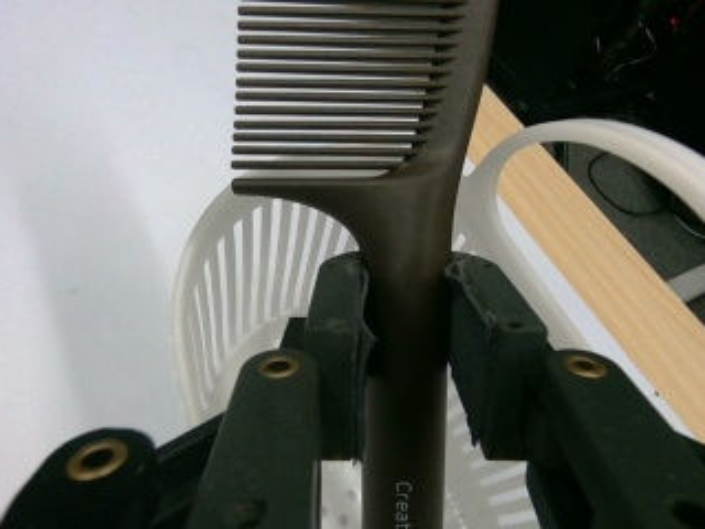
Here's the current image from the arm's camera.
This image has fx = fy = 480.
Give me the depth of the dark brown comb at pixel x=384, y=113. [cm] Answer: Close to 8.1cm.
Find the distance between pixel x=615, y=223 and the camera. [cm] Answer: Roughly 132.3cm.
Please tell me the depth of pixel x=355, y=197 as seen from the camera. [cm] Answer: Its depth is about 7.9cm.
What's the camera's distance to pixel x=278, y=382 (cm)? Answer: Maybe 6.4cm.
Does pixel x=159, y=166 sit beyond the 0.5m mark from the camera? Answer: no
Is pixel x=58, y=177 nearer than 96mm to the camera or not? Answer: no
